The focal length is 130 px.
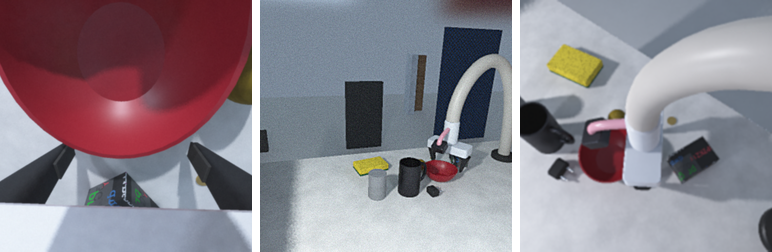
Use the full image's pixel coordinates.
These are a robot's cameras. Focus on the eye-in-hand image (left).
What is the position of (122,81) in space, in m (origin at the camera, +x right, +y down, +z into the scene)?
(-0.003, -0.033, 0.096)

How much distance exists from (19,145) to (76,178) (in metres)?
0.068

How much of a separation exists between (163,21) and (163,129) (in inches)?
2.51

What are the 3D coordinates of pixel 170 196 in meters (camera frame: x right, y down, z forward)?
(0.055, 0.086, 0.161)

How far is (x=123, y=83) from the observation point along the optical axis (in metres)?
0.097

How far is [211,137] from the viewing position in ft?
0.396

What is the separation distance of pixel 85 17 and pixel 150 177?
149 mm

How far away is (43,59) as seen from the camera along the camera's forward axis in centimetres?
7.6

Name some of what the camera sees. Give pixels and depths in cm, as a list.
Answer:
- bowl (119, 66): 9.2 cm

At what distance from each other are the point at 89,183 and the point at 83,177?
0.038 feet

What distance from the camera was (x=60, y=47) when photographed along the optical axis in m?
0.081

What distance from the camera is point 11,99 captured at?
4.30 inches

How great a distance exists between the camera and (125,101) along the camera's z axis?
0.336ft

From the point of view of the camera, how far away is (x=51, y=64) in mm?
81

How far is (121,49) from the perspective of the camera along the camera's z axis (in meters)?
0.086
